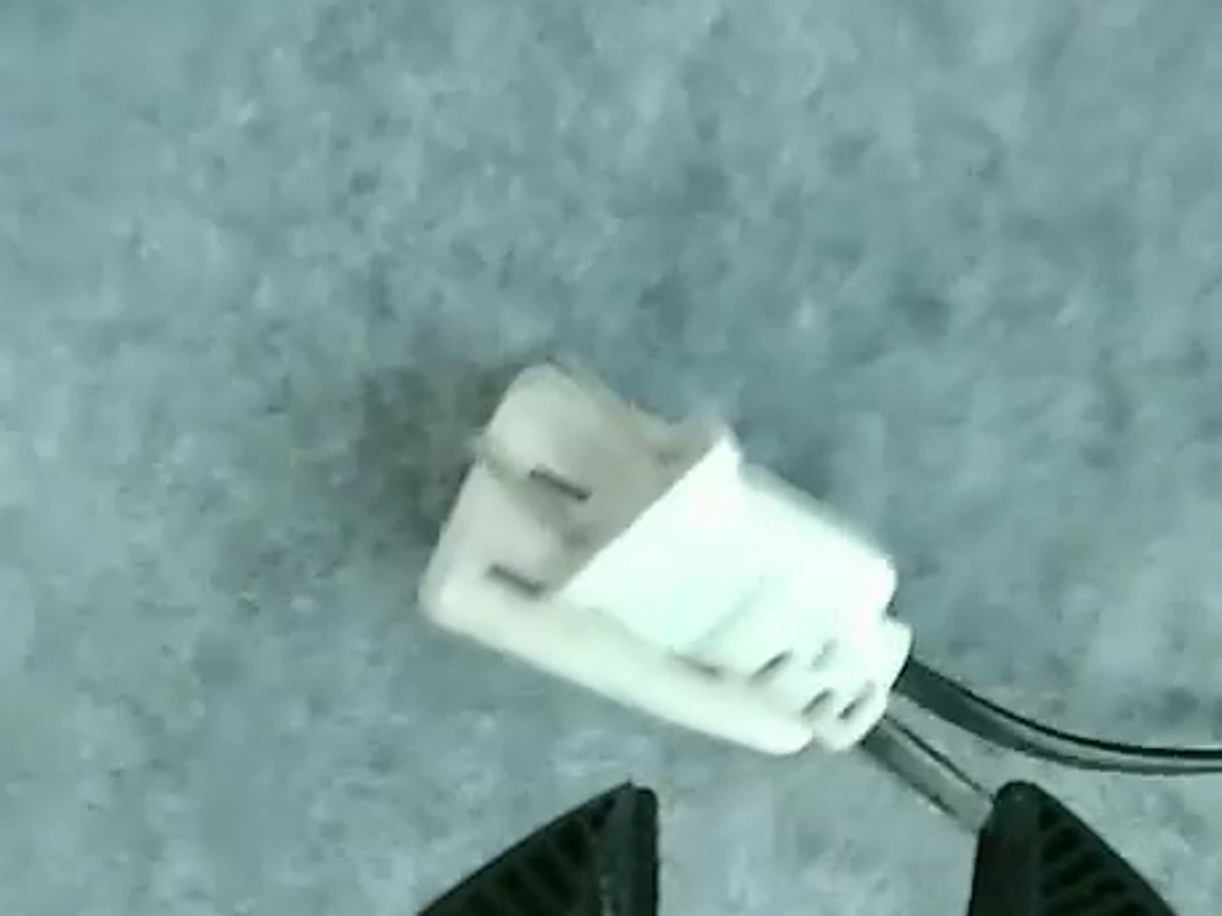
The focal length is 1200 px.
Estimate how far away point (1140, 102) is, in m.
0.14
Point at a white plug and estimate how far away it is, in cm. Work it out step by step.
Pixel: (618, 549)
Opposite edges: (468, 481), (903, 655)
Size in pixels = sqrt((903 - 468)^2 + (655 - 481)^2) = 469 px
Real size: about 5.8 cm
Distance = focal length * real size / size in pixels = 1200 * 5.8 / 469 = 14.8 cm
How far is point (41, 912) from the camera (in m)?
0.16
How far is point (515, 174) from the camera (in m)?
0.14
